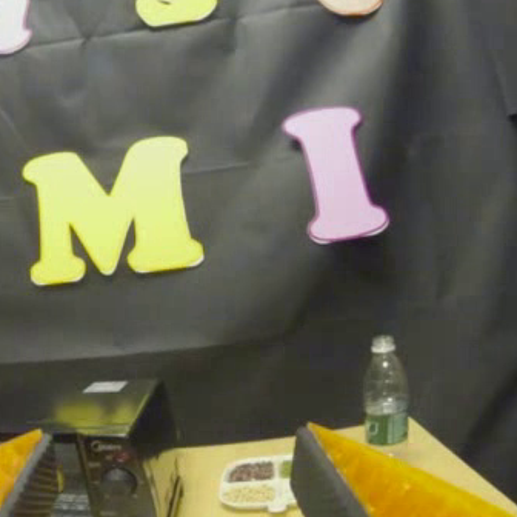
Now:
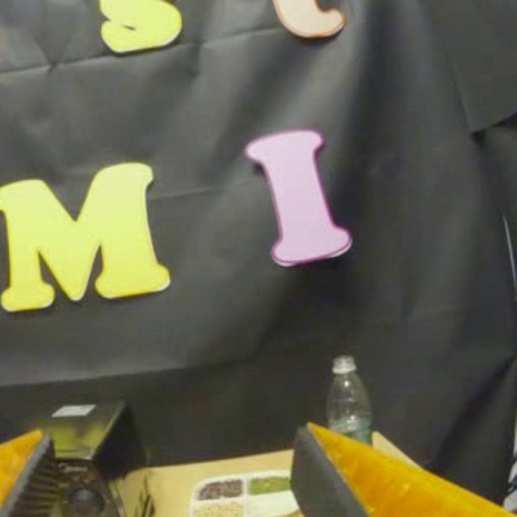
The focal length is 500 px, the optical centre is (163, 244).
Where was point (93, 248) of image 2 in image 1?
[125, 222]
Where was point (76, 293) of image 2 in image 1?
[107, 267]
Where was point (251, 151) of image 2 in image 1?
[288, 127]
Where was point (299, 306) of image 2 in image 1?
[335, 285]
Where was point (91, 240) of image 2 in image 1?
[124, 214]
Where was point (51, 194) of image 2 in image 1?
[84, 167]
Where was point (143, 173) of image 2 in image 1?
[178, 146]
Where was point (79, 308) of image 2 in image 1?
[110, 282]
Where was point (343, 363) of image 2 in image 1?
[383, 343]
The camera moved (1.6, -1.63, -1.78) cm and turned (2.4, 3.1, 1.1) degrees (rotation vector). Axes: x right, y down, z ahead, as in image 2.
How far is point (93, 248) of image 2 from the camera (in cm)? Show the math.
Match in image 1: (125, 222)
Lens distortion: small
Corrected for the turn = (125, 222) rotated by (-2.4, -3.1, -1.1) degrees = (97, 244)
Disparity in x = 97 - 93 = 4 px, too small to triangulate
Depth ≈ 106.3 cm
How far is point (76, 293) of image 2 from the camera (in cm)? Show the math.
Match in image 1: (107, 267)
Lens distortion: too large to triangulate
Depth ≈ 104.4 cm
